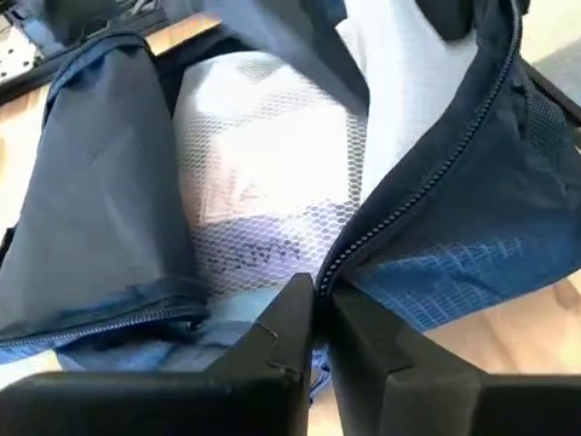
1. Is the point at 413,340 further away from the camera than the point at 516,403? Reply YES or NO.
YES
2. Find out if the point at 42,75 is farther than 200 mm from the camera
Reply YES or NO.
YES
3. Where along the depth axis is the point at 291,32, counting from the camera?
The point at 291,32 sits about 121 mm away.
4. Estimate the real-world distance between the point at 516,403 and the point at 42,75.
About 550 mm apart.
